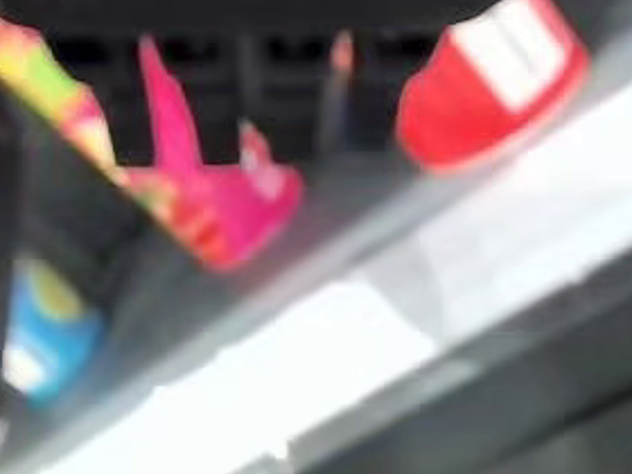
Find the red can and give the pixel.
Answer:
(490, 82)

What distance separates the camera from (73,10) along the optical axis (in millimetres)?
60

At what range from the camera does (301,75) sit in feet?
0.318

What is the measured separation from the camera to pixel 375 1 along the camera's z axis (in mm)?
62

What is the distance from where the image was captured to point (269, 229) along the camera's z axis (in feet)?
0.932

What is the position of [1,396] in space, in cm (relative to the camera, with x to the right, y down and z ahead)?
(-3.9, 1.9, 8.3)

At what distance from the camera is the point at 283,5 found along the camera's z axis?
0.062 meters

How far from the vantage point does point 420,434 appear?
0.224 meters

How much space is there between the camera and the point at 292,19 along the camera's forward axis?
0.064 m

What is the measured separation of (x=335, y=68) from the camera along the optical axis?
9.9 cm
